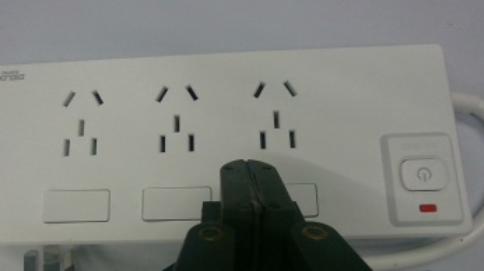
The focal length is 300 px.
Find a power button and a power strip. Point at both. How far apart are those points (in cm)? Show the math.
Power button: at (423, 171), depth ≈ 12.2 cm
Power strip: at (114, 134), depth ≈ 13.6 cm
Gap in the image plane ≈ 13.1 cm
Depth gap = 13.6 − 12.2 = 1.4 cm
Total distance = √(gap in the image plane² + depth gap²) = √(13.1² + 1.4²) = 13.2 cm
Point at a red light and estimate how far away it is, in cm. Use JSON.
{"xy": [425, 207], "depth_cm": 11.9}
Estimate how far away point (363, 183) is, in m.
0.124
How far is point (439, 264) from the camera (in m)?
0.140
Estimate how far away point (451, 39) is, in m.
0.159
